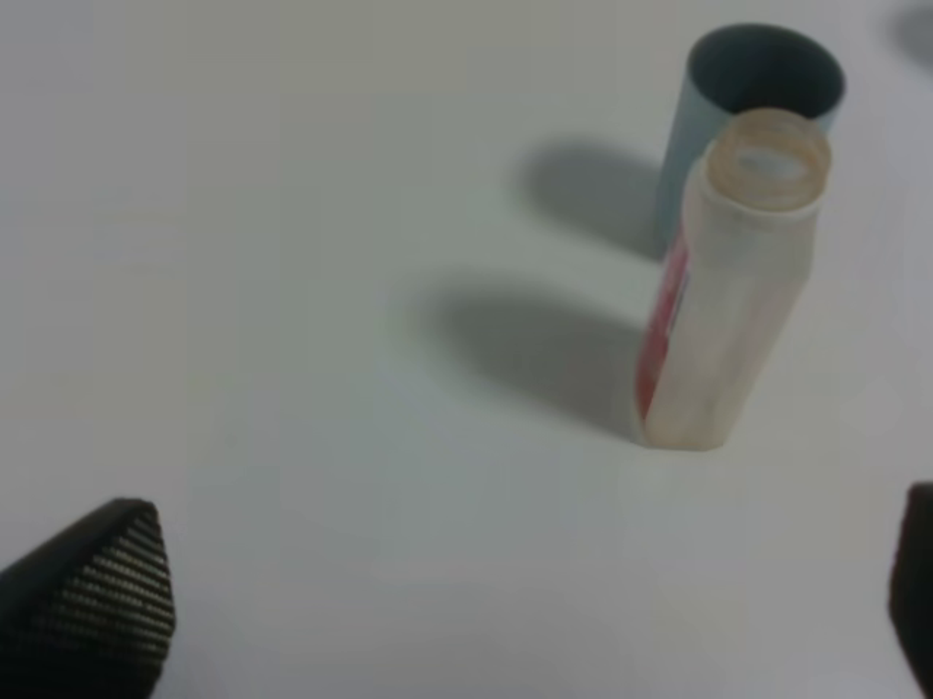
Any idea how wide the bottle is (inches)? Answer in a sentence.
To fit around the bottle, the fingers should spread 1.9 inches.
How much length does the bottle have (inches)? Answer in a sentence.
The object referred to as the bottle is roughly 5.8 inches long.
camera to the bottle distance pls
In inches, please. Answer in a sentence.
The scene depth at the bottle is 12.2 inches.
